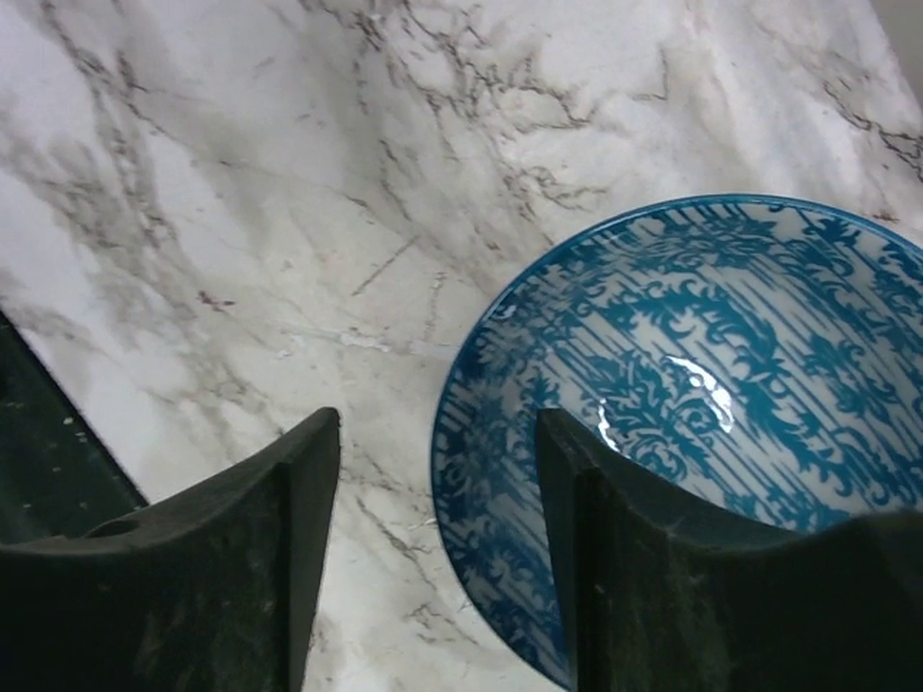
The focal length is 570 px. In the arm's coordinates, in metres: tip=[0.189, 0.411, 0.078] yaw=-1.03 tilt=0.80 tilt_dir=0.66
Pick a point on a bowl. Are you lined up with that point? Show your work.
Bowl: pixel (731, 338)
Spot straight below the gripper: (438, 418)
Offset right in the image ≈ 0.077 m
Offset up in the image ≈ 0.020 m
Image right, in the arm's axes = (cos(yaw), sin(yaw)) = (cos(-1.03), sin(-1.03)) = (0.515, -0.857)
Image up, in the arm's axes = (-sin(yaw), cos(yaw)) = (0.857, 0.515)
Move = offset right × image right + offset up × image up = 0.077 × (0.515, -0.857) + 0.020 × (0.857, 0.515) = (0.057, -0.056) m
New position = tip + move = (0.189, 0.411) + (0.057, -0.056) = (0.246, 0.355) m
Distance to move = √(0.057² + (-0.056)²) = 0.080 m
Lined up (within 0.02 m)? 0.080 ≥ 0.02, so no
